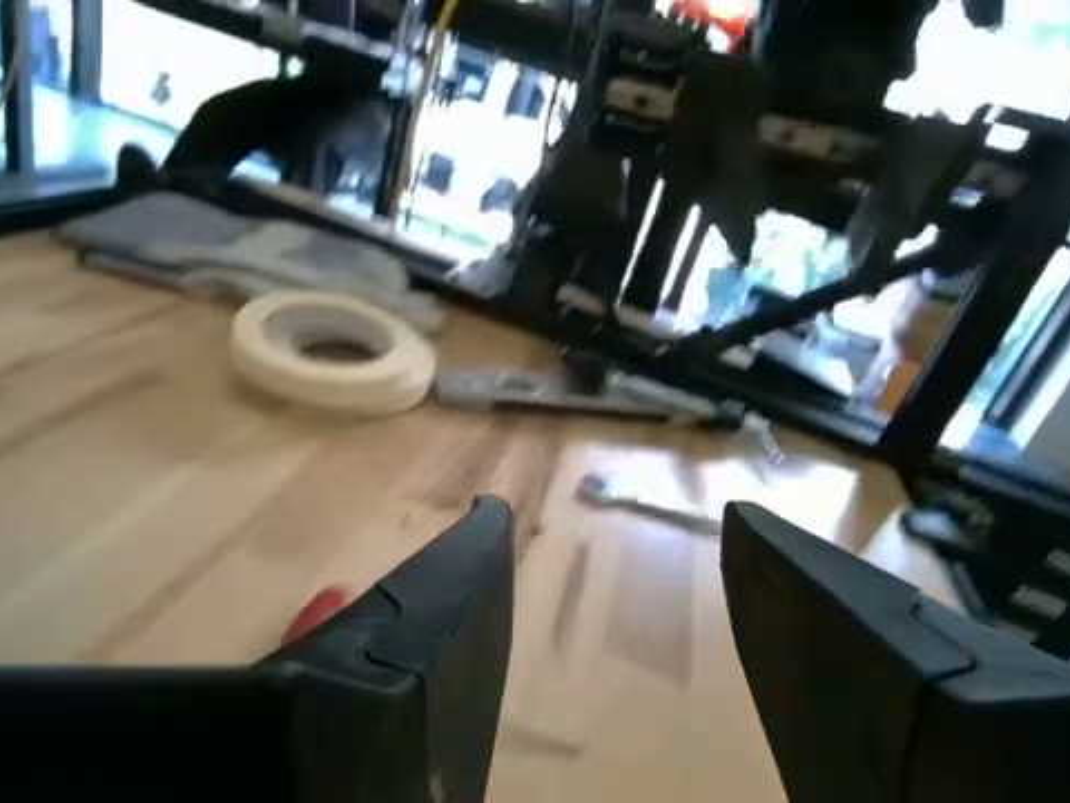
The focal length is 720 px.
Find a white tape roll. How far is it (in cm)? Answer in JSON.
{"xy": [286, 322], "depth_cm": 48.4}
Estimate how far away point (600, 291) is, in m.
0.689
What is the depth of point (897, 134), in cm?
28.8
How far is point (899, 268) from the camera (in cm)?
58.7
